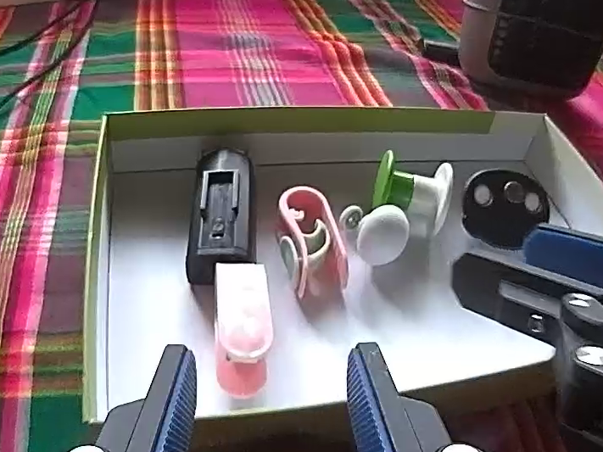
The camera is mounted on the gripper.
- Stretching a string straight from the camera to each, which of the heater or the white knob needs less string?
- The white knob.
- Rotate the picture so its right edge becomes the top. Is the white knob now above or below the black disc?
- Below.
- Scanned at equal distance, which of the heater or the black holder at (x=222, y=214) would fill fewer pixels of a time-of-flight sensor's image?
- The black holder.
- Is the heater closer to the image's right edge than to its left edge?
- Yes.
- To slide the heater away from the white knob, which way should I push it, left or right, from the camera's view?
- Right.
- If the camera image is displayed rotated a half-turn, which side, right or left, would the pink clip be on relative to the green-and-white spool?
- Right.
